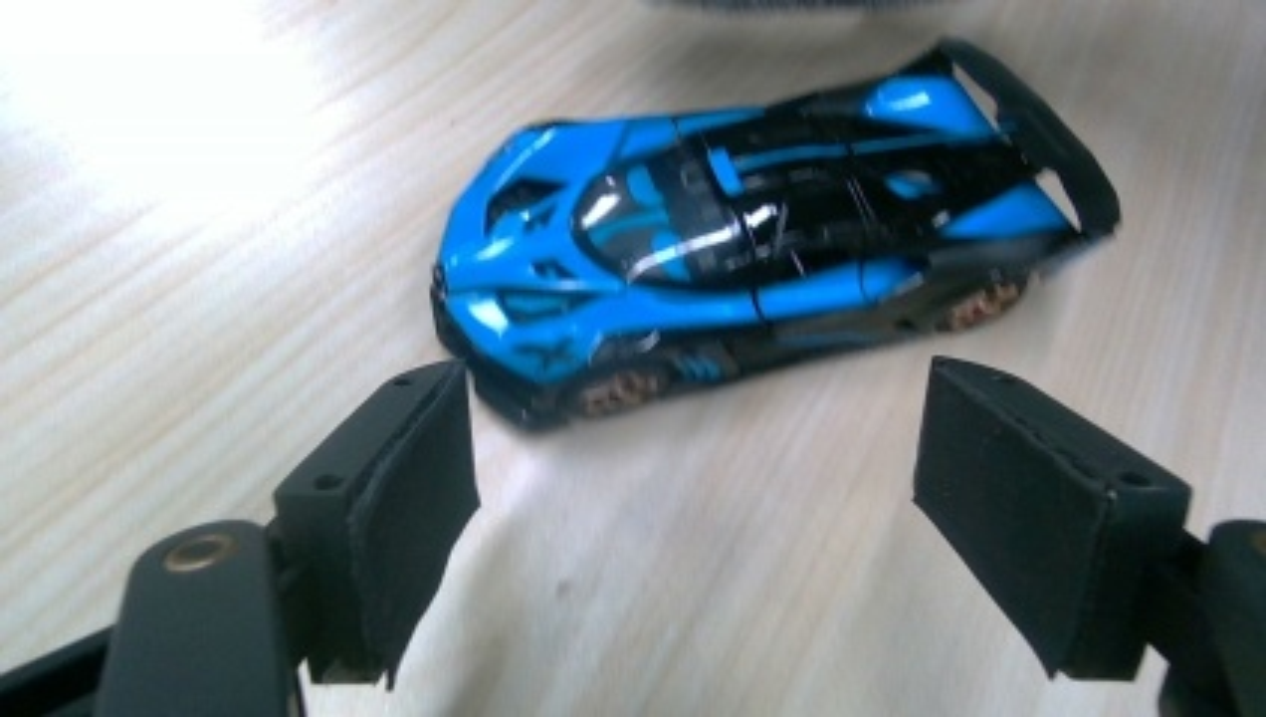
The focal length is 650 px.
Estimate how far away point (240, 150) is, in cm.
17.0
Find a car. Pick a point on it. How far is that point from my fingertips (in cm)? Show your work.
Where the fingertips would meet: at (688, 401), depth ≈ 11.4 cm
Car: at (688, 249), depth ≈ 13.3 cm
Forward = object depth - fingertip depth = 13.3 - 11.4 = 1.9 cm
Right of the fingertips ≈ 0.2 cm
Down from the fingertips ≈ -3.0 cm
Straight-line distance = √(forward² + right² + down²) = √(1.9² + 0.2² + (-3.0)²) = 3.6 cm
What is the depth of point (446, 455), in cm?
8.4
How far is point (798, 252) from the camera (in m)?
0.133
